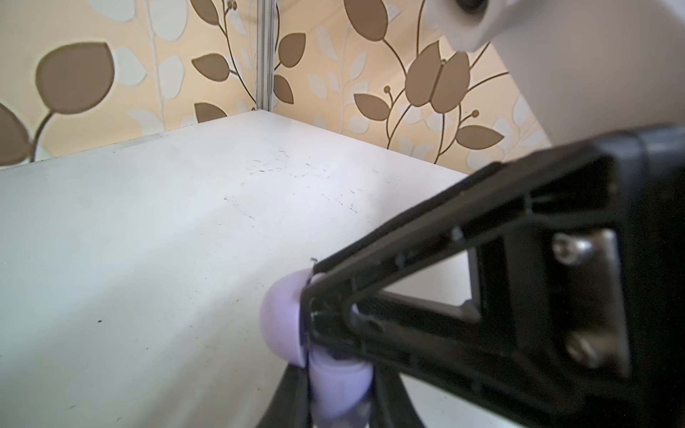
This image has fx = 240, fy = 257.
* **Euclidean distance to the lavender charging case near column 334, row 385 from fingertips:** 3 cm.
